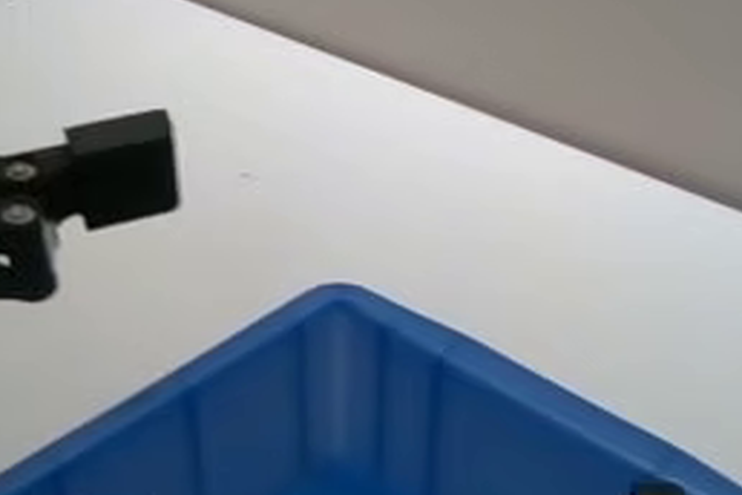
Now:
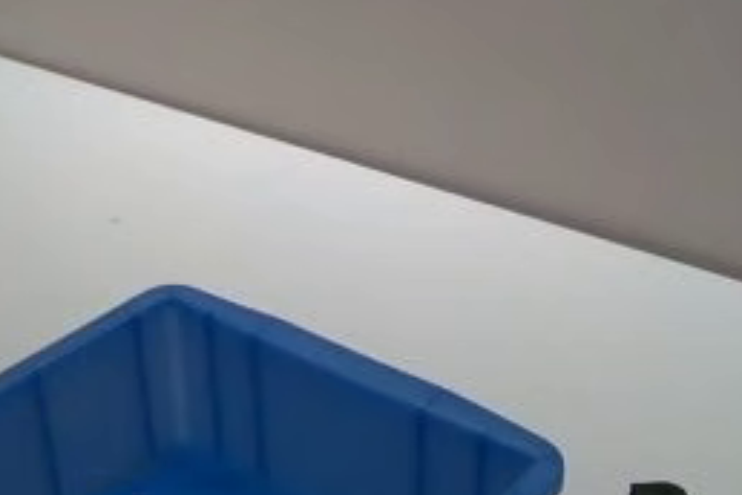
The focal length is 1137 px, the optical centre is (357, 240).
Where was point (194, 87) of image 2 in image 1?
[333, 37]
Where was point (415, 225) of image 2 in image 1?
[584, 213]
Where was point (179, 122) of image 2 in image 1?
[317, 75]
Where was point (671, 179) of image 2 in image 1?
out of view
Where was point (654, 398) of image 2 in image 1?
out of view
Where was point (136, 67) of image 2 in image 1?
[269, 10]
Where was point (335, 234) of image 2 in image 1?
[494, 217]
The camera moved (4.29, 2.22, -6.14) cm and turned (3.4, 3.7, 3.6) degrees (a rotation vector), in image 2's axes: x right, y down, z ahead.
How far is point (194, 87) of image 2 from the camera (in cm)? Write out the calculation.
In image 1: (333, 37)
Lens distortion: small
Without the rotation = (333, 37) rotated by (-3.4, -3.7, -3.6) degrees = (249, 110)
Shift in x = 249 - 194 = 55 px
Pixels from centre = 249 - 357 = -108 px
Depth = (focal length * move right - pixels from centre * move ahead) / shift = (1137 * 4.29 - (-108) * (-6.14)) / 55 = (4877.73 - 663.12) / 55 = 4214.61 / 55 = 76.6 cm
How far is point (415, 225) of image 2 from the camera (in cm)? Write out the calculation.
In image 1: (584, 213)
Lens distortion: small
Without the rotation = (584, 213) rotated by (-3.4, -3.7, -3.6) degrees = (509, 269)
Shift in x = 509 - 415 = 94 px
Pixels from centre = 509 - 357 = 152 px
Depth = (focal length * move right - pixels from centre * move ahead) / shift = (1137 * 4.29 - 152 * (-6.14)) / 94 = (4877.73 - (-933.28)) / 94 = 5811.01 / 94 = 61.8 cm
